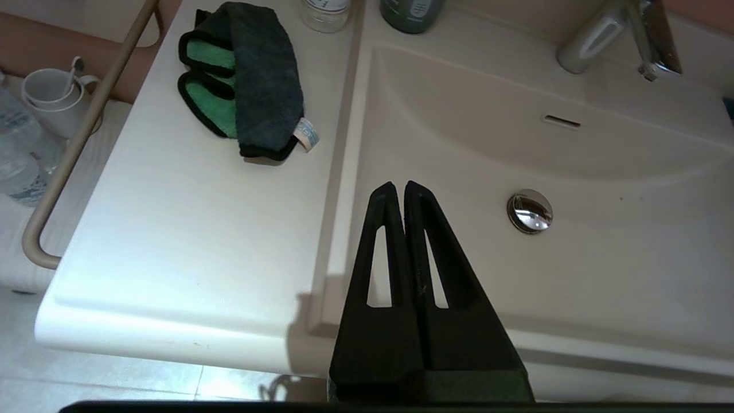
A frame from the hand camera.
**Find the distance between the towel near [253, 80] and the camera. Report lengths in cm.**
39.4 centimetres or so.

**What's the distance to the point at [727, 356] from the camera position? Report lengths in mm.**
I'd say 465 millimetres.

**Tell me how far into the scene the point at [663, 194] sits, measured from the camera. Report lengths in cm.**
It's roughly 56.3 centimetres from the lens.

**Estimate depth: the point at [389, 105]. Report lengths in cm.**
50.3 centimetres from the camera.

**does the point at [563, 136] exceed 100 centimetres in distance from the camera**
nope

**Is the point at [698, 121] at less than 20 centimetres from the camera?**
nope

